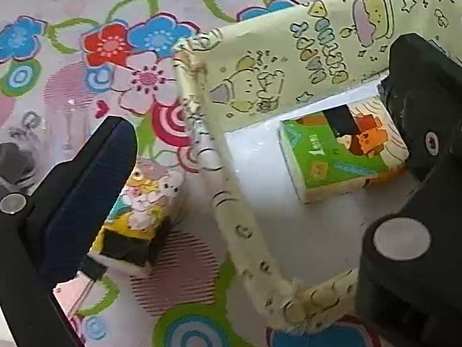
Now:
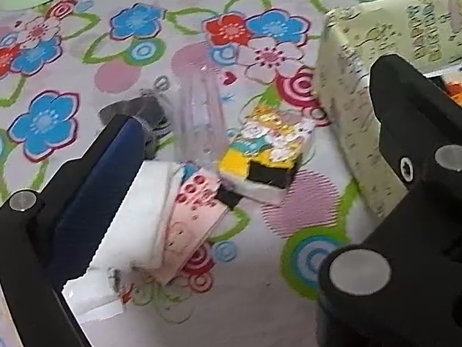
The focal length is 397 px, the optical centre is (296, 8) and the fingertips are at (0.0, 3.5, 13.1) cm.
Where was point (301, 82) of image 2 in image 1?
[179, 112]
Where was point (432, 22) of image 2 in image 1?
[330, 38]
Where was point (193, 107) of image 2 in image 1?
[53, 154]
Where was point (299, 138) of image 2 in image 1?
[163, 198]
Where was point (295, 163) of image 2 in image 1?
[159, 230]
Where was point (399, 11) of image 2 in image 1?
[279, 32]
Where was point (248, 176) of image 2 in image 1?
[103, 249]
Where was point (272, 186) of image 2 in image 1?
[128, 263]
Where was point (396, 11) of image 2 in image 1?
[273, 32]
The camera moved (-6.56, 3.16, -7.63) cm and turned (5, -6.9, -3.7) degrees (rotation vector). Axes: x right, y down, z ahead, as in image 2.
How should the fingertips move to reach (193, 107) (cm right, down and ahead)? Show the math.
Same point in image 1: (53, 154)
Lens distortion: too large to triangulate
Estimated depth ≈ 31.8 cm
Right of the camera ≈ -8.7 cm
Down from the camera ≈ 8.3 cm
From the fingertips = (right, down, depth) - fingertips = (-8.7, 8.3, 31.8) - (0.0, 3.5, 13.1) = (-8.7, 4.8, 18.7) cm
If I closed now, would that point be between the fingertips? no
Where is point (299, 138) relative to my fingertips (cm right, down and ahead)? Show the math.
Same point in image 1: (163, 198)
Lens distortion: too large to triangulate
Estimated depth ≈ 28.5 cm
Right of the camera ≈ 0.3 cm
Down from the camera ≈ 9.7 cm
From the fingertips = (right, down, depth) - fingertips = (0.3, 9.7, 28.5) - (0.0, 3.5, 13.1) = (0.3, 6.2, 15.4) cm
If I closed now, would that point be between the fingertips? no
